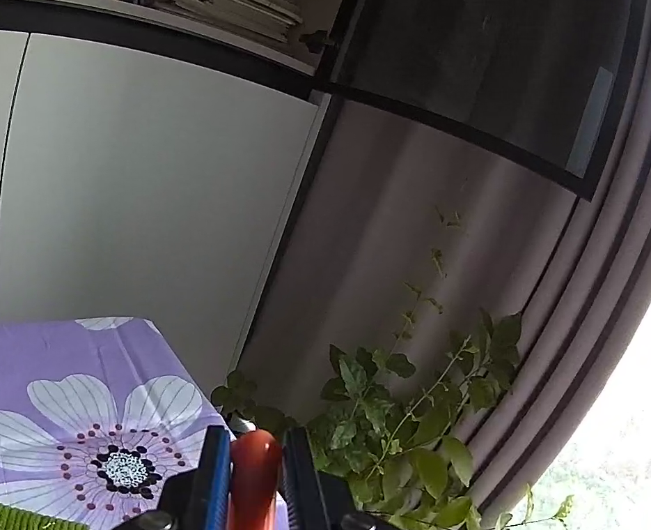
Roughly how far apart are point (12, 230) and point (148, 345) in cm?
29.1

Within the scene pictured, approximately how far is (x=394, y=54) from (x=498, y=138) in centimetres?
23.9

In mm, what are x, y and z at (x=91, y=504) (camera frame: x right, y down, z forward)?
(-156, 159, 223)

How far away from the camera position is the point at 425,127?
706 millimetres

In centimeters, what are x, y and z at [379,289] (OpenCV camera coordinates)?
(9.8, 4.3, 76.6)

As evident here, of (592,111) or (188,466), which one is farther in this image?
(592,111)

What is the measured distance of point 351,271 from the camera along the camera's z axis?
80.4cm

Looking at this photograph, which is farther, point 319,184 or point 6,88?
point 319,184

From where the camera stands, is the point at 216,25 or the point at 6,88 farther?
the point at 216,25

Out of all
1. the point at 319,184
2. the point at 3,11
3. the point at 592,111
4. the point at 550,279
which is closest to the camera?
the point at 3,11

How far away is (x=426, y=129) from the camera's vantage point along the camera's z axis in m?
0.70

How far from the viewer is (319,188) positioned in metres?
0.86

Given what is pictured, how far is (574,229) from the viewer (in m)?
0.56

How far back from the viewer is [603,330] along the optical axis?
52.3 centimetres

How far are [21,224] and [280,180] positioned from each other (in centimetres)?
46.3

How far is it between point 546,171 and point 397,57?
31.4cm

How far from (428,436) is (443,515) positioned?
0.419 feet

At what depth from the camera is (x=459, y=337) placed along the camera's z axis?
2.060 ft

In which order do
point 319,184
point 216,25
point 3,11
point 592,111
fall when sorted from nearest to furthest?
point 3,11 → point 592,111 → point 216,25 → point 319,184

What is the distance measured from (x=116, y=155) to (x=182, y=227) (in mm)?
181

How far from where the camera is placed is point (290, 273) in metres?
0.91

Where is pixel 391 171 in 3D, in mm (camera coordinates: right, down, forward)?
(121, -168, 754)

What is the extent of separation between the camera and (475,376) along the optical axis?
2.034ft
